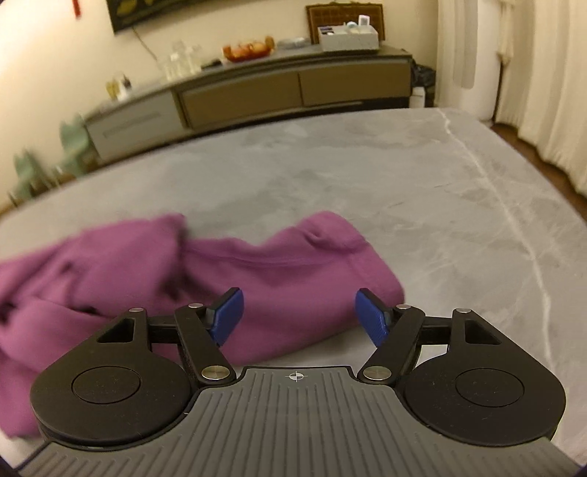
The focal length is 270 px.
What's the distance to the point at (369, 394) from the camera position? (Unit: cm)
5.6 centimetres
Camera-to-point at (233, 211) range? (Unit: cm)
32.7 centimetres
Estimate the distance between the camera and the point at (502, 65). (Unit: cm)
105.0 centimetres
